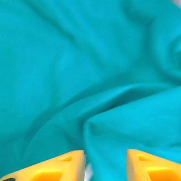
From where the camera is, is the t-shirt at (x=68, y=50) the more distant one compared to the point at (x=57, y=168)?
Yes
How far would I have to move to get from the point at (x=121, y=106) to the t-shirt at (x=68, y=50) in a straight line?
10.3 cm
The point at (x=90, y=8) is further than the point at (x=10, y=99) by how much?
6.0 cm
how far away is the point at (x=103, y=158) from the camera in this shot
18.7 cm
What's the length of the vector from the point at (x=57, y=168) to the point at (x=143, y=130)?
14.9 cm
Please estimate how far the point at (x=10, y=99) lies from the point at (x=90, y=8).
17.3 cm
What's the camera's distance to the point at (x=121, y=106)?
20.1 cm
